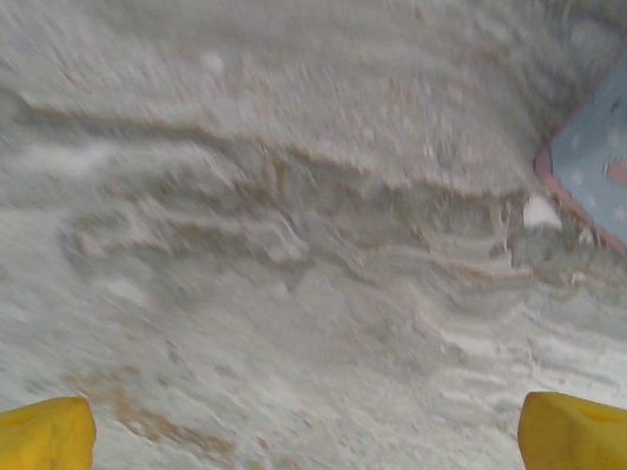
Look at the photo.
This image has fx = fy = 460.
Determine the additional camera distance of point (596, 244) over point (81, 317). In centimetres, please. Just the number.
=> 5.9
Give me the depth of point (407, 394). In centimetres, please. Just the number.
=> 19.9
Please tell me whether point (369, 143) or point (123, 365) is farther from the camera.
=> point (369, 143)
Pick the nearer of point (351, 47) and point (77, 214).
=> point (77, 214)
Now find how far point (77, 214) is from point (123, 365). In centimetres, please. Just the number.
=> 6.6
